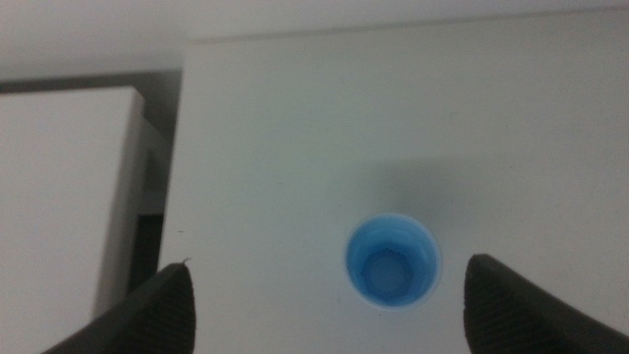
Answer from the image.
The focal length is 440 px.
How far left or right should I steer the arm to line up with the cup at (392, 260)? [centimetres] 6.5 cm to the right.
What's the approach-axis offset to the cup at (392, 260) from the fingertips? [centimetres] Approximately 23.9 cm.
